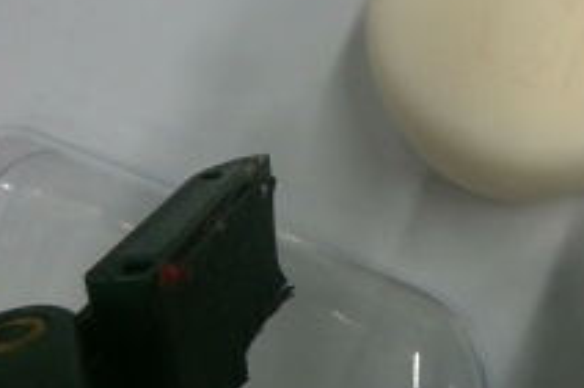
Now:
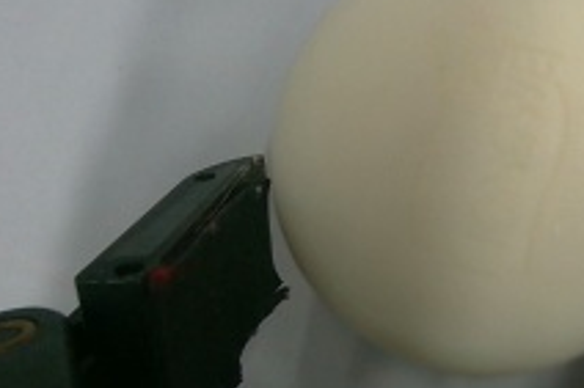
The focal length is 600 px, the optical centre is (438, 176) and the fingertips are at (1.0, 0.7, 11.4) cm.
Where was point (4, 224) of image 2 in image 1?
[122, 80]
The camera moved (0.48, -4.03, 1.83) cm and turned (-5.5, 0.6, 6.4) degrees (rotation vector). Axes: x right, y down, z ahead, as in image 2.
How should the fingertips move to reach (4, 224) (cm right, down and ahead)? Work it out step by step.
In image 1: (122, 80)
Lens distortion: small
Corrected for the turn = (122, 80) rotated by (5.5, -0.6, -6.4) degrees = (96, 57)
Disparity in y = 57 - 224 = -167 px
Pixels from centre = 57 - 176 = -119 px
Depth = (focal length × move down - pixels from centre × move ahead) / disparity = (600 × (-4.03) - (-119) × 1.83) / (-167) = (-2418 - (-217.77)) / (-167) = -2200.23 / (-167) = 13.2 cm
Right of the camera ≈ -9.7 cm
Down from the camera ≈ 1.1 cm
From the fingertips = (right, down, depth) - fingertips = (-9.7, 1.1, 13.2) - (1.0, 0.7, 11.4) = (-10.7, 0.4, 1.8) cm
Is that point where the fingertips would close? no
